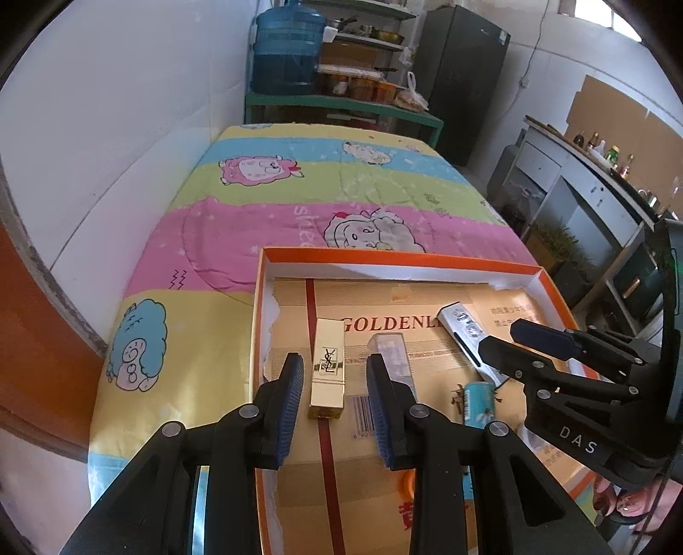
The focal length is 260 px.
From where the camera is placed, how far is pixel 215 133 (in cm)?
44.0

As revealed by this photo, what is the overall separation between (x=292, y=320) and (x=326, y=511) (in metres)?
0.13

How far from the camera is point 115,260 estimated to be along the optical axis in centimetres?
16.2

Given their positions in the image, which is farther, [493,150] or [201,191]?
[493,150]

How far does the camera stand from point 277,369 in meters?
0.15

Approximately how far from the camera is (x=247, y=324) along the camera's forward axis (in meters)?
0.17

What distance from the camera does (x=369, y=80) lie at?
802mm

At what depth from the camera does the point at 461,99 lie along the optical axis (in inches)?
59.08

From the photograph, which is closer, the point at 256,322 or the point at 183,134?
the point at 256,322

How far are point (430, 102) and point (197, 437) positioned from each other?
2.23 meters

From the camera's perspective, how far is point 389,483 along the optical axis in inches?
4.71

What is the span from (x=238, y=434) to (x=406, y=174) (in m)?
0.43

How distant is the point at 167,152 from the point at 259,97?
0.74 meters

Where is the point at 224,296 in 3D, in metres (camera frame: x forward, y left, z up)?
(0.187, 0.085, -0.003)

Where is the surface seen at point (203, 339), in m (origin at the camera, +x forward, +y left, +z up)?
(0.161, 0.090, -0.032)

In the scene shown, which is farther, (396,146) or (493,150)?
(493,150)

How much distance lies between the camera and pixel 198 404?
132 millimetres
